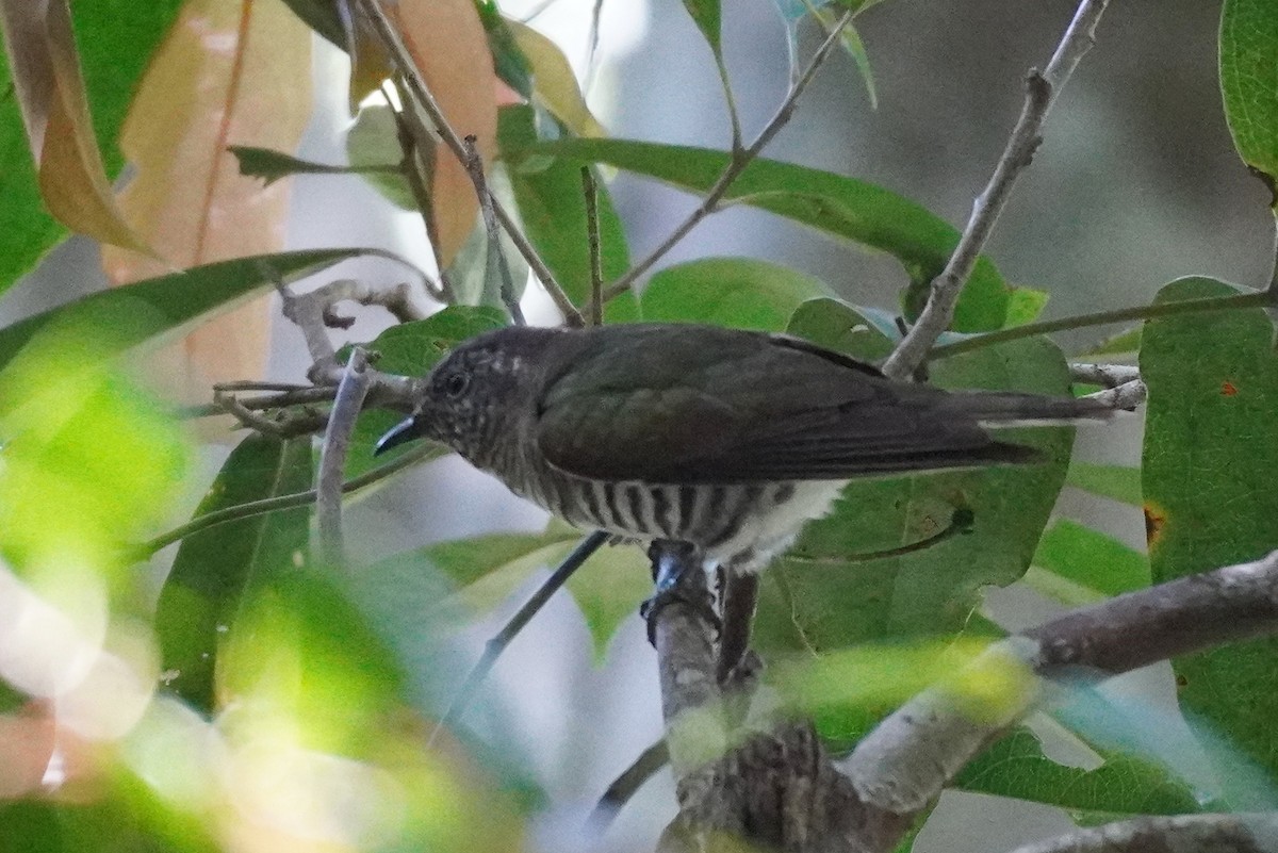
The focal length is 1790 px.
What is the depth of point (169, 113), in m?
0.430
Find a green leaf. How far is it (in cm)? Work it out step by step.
Pixel: (817, 212)
Endpoints: (544, 143), (1004, 281)
Size in pixels = sqrt((1004 - 544)**2 + (281 - 143)**2) = 480 px
Real size ~ 11.3 cm
Distance = focal length * real size / size in pixels = 1790 * 11.3 / 480 = 42.1 cm
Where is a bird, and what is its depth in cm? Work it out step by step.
Pixel: (702, 430)
Endpoints: (390, 430), (1106, 415)
Size in pixels = sqrt((1106 - 390)**2 + (430 - 415)**2) = 716 px
Real size ~ 16.0 cm
Distance = focal length * real size / size in pixels = 1790 * 16.0 / 716 = 40.0 cm
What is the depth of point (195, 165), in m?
0.433
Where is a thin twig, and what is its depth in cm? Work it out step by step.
Pixel: (731, 167)
Endpoints: (606, 300), (851, 14)
Size in pixels = sqrt((851 - 606)**2 + (300 - 14)**2) = 377 px
Real size ~ 8.6 cm
Distance = focal length * real size / size in pixels = 1790 * 8.6 / 377 = 40.8 cm
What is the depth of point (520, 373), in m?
0.431
